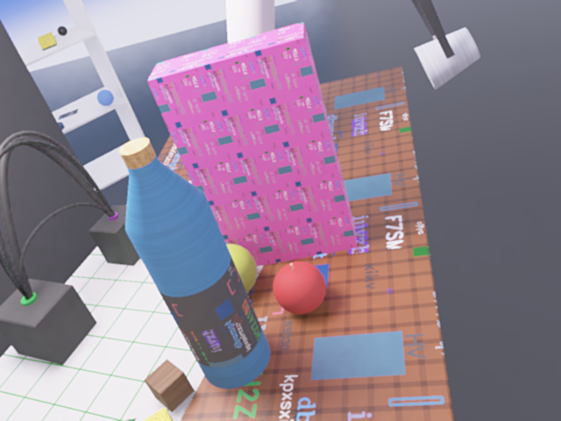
[INFO] the box at (259, 144) depth estimate: 700 mm
[INFO] the bottle at (193, 269) camera range: 549 mm
[INFO] the cube at (169, 385)–the cup at (450, 65) distance: 595 mm
[INFO] the cup at (450, 65) range from camera: 828 mm
[INFO] the cube at (169, 385) vs the point at (537, 222) nearer camera: the cube at (169, 385)
[INFO] the point at (38, 317) to the box at (259, 144) straight line: 376 mm
